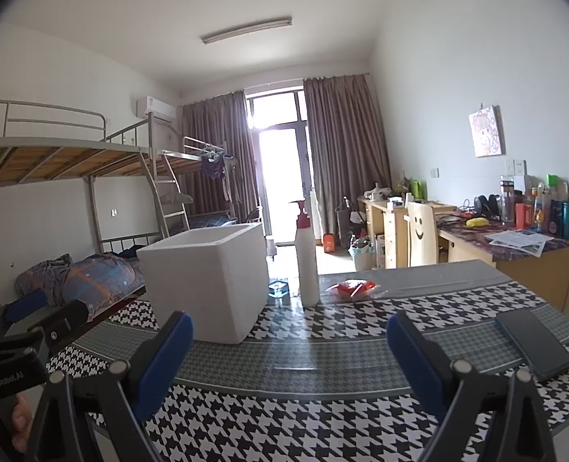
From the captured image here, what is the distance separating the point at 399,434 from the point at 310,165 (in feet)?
13.12

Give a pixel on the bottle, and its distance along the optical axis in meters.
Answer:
(307, 260), 0.448 meters

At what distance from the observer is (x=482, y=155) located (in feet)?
3.92

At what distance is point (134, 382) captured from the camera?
0.193 feet

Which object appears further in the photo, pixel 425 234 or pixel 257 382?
pixel 425 234

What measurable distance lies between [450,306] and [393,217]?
156.3 cm

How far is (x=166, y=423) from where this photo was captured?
192 mm

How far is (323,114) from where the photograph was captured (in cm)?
363.3

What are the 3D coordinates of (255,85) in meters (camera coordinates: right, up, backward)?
(-0.493, 2.465, -3.718)

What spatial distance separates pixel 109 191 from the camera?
2440 millimetres

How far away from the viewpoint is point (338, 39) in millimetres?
2792

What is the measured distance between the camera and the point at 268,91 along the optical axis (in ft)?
12.32

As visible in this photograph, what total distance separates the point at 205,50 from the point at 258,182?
231.5 centimetres

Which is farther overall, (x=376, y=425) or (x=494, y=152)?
(x=494, y=152)

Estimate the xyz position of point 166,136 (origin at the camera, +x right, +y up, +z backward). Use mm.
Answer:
(-1976, 1613, -3686)

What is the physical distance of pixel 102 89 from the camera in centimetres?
215.1

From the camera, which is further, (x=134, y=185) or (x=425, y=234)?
(x=134, y=185)

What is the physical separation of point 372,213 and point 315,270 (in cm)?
238.9

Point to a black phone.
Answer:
(531, 344)
